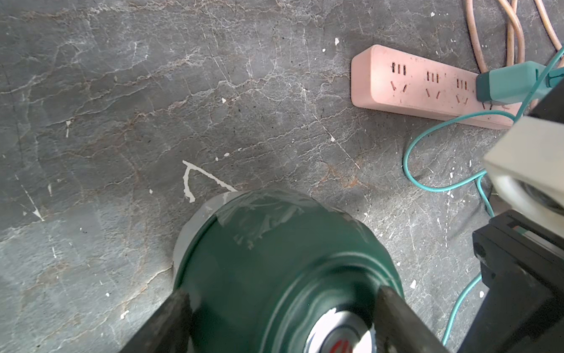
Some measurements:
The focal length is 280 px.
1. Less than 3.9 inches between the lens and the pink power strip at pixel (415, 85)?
no
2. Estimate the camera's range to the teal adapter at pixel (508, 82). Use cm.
The camera is 24.8 centimetres from the teal adapter at pixel (508, 82).
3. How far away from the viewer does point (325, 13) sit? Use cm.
Estimated at 22.4 centimetres.
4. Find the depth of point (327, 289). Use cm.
About 8.8 centimetres from the camera.
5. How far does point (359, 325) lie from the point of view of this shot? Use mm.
Close to 96 millimetres.
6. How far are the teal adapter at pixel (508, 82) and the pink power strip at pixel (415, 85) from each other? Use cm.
Somewhere around 9.2 centimetres.
